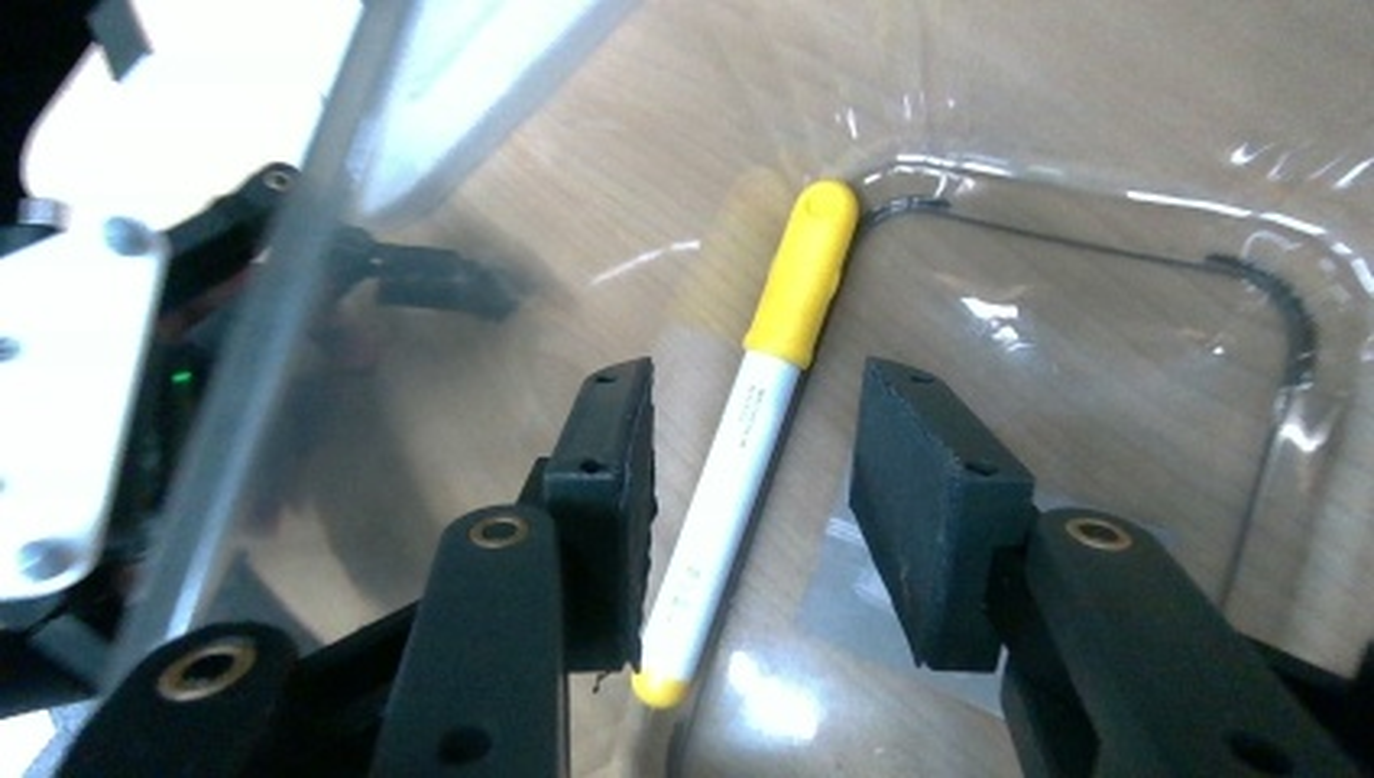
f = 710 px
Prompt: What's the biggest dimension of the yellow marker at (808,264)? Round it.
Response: 14 cm

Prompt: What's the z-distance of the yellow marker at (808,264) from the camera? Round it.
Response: 17 cm

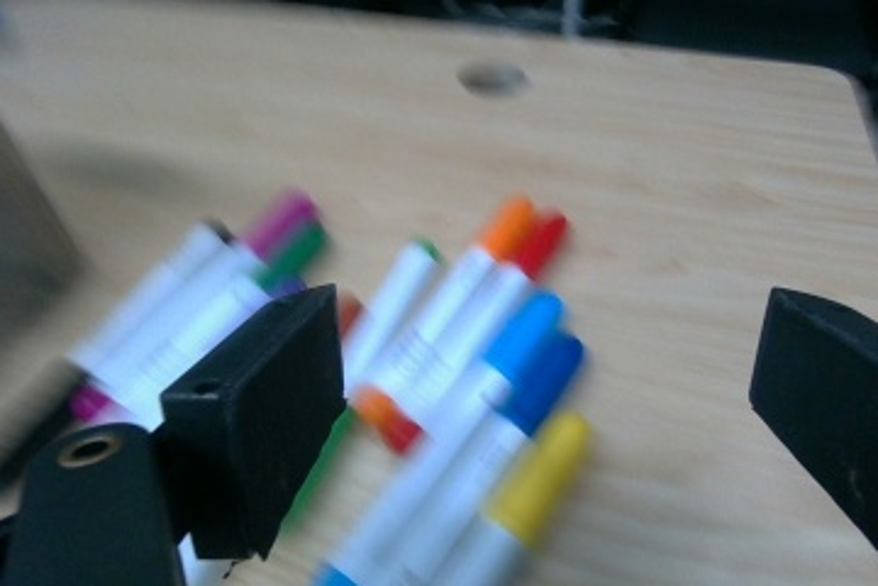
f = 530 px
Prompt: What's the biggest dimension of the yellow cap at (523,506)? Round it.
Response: 4 cm

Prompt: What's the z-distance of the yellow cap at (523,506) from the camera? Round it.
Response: 16 cm

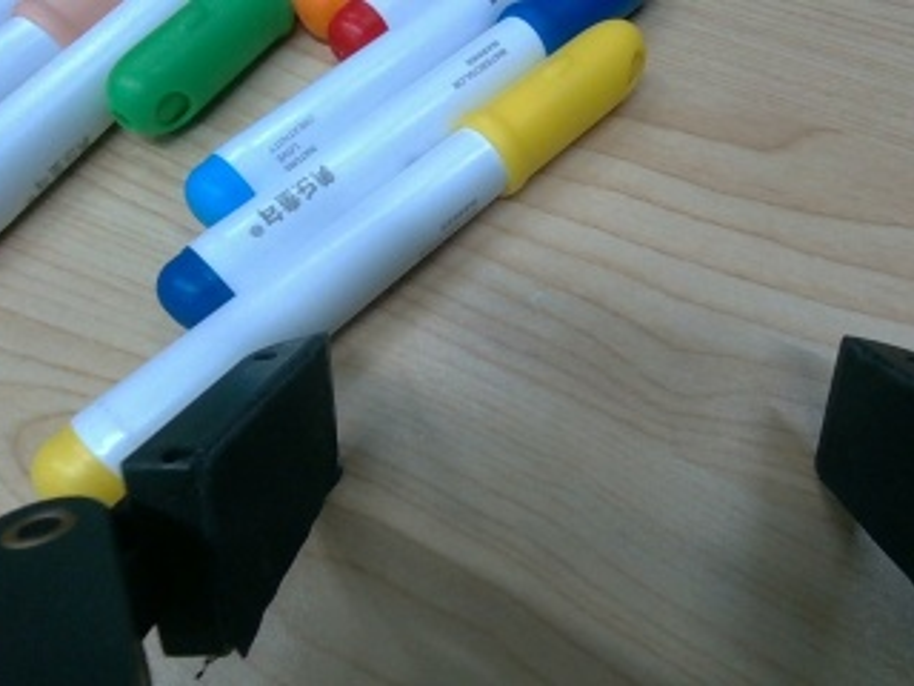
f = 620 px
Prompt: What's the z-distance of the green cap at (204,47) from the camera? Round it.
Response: 13 cm

